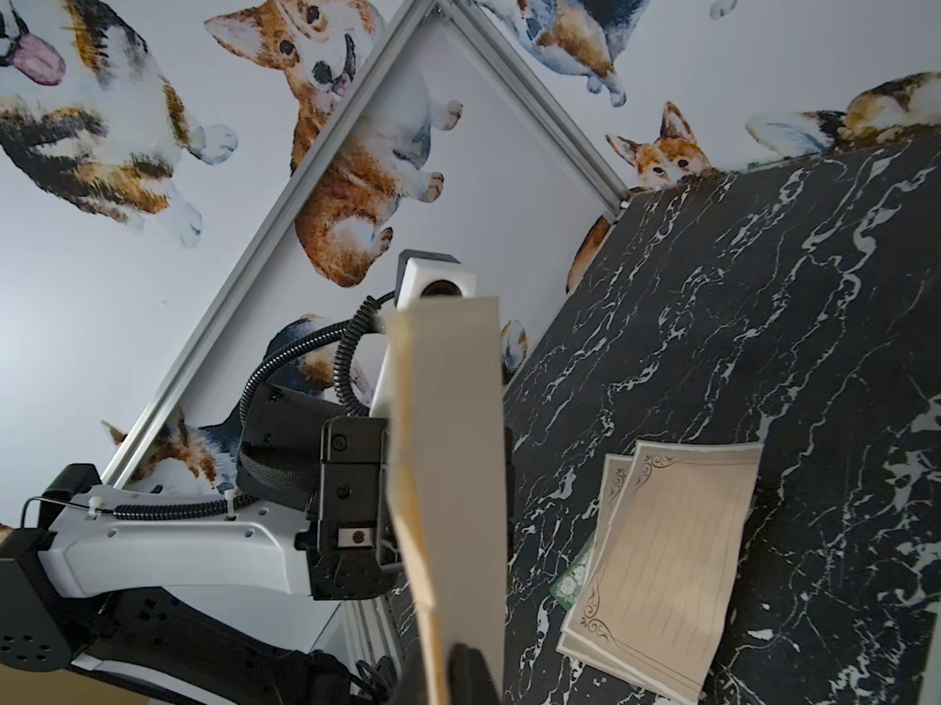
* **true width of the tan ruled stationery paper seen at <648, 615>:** 12 centimetres
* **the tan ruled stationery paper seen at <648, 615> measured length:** 18 centimetres
